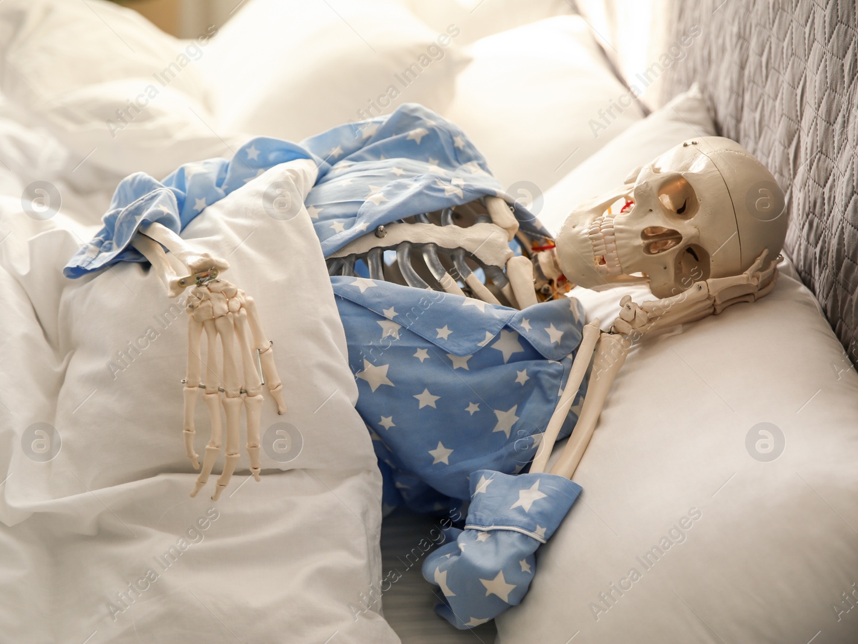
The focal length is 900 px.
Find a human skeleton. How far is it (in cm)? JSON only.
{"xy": [601, 243], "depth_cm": 82.0}
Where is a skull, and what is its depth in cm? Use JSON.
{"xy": [677, 221], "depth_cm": 79.5}
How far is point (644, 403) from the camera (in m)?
0.768
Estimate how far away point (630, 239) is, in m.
0.808
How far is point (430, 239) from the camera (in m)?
0.852
